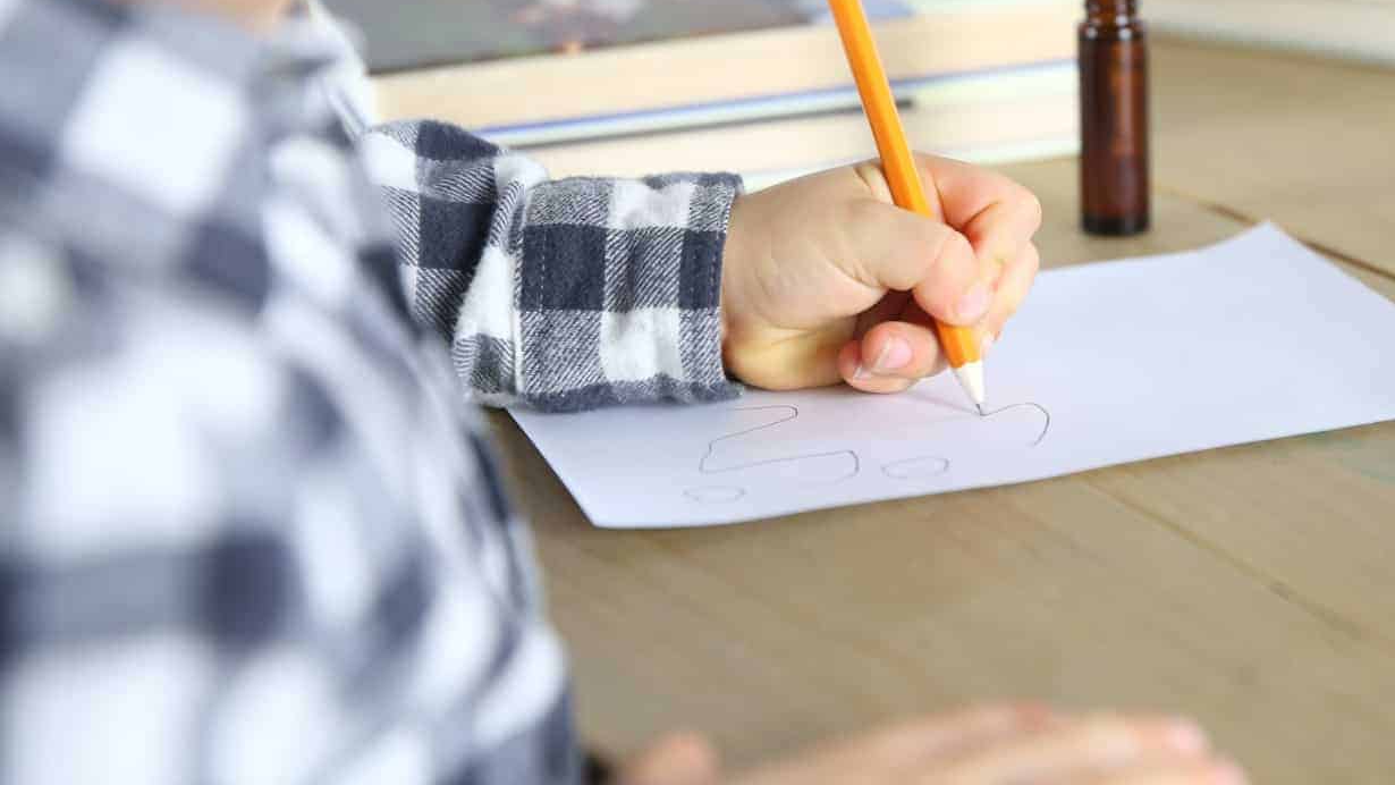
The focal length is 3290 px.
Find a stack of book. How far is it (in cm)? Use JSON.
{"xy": [734, 45], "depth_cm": 88.6}
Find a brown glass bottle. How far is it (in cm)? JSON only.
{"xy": [1112, 91], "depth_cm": 86.1}
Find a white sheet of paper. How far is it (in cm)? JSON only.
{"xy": [1043, 391], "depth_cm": 76.2}
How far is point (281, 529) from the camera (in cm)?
56.0
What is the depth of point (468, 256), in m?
0.80
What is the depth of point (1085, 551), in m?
0.68
